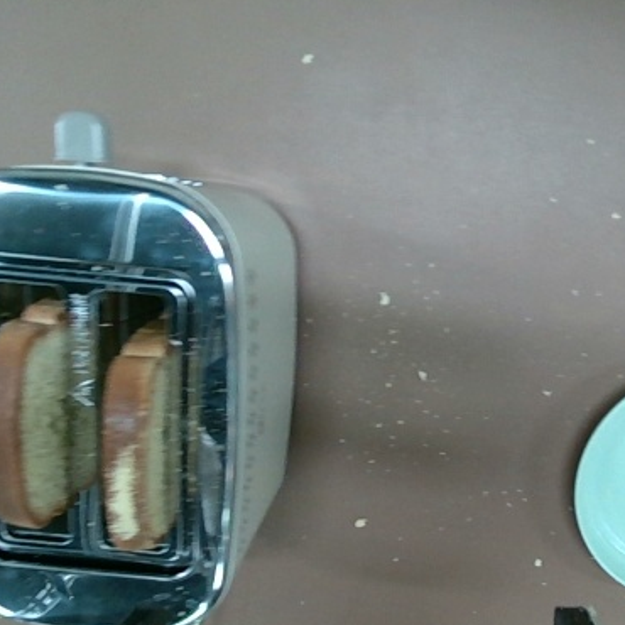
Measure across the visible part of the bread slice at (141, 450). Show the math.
True size ≈ 10.6 cm
Endpoints: (141, 330), (141, 549)
Size in the image = 549 − 330 = 219 px
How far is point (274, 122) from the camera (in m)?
0.467
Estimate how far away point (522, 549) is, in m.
0.542
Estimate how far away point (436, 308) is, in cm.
49.7
